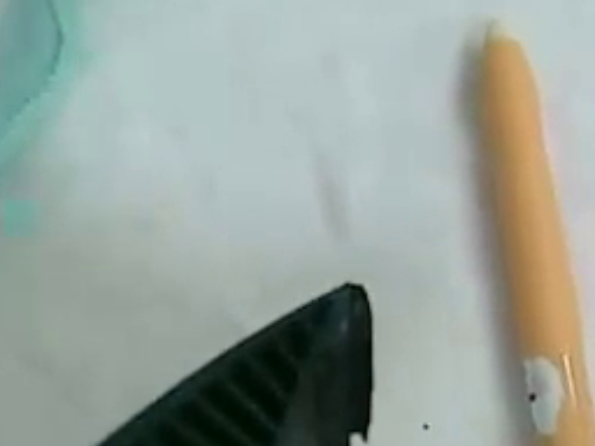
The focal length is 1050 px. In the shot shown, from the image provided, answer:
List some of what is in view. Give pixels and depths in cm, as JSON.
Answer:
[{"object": "orange plastic pen", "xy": [535, 226], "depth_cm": 19.6}]

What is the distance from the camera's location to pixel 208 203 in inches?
8.16

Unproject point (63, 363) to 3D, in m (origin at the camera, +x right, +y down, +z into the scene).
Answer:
(-0.042, 0.025, 0.199)

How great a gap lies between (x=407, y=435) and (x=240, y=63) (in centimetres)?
8.3

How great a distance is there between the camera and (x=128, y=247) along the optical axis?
0.20 meters

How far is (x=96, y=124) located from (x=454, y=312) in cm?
8.0

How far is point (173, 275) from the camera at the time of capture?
0.666 feet

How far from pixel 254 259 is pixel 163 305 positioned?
1.9cm

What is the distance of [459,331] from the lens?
19.6cm

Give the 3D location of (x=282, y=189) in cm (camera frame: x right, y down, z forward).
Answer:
(-0.3, -0.7, 20.8)

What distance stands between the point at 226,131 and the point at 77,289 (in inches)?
1.64

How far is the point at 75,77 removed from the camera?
0.716 feet

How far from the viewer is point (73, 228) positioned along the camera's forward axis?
20.7 cm

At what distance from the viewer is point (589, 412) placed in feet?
0.60

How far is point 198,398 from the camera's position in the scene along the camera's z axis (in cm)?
11.4
